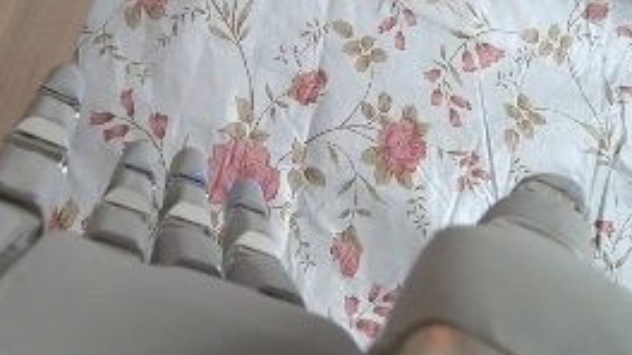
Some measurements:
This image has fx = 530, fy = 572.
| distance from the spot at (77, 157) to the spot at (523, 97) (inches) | 19.8 |
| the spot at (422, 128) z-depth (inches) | 24.0 |
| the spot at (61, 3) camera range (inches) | 15.9 |
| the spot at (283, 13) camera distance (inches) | 22.8 |
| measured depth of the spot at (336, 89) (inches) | 23.3 |
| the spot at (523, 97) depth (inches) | 25.7 |
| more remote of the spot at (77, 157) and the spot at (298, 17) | spot at (298, 17) |
